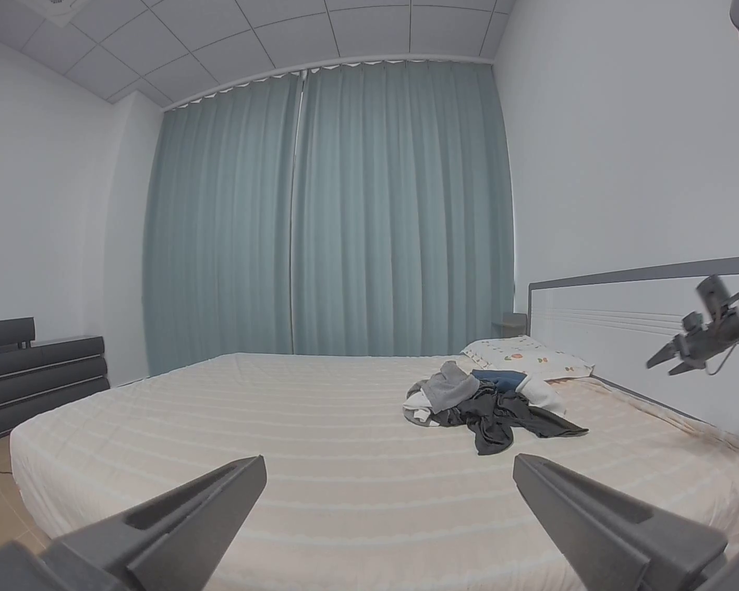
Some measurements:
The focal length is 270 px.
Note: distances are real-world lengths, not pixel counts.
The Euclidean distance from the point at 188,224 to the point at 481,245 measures 2.5 m.
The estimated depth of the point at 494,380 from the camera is 0.8 m.
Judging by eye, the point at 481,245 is 1.9 m from the camera.
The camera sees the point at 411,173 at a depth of 2.0 m.
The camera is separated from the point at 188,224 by 2.2 m.
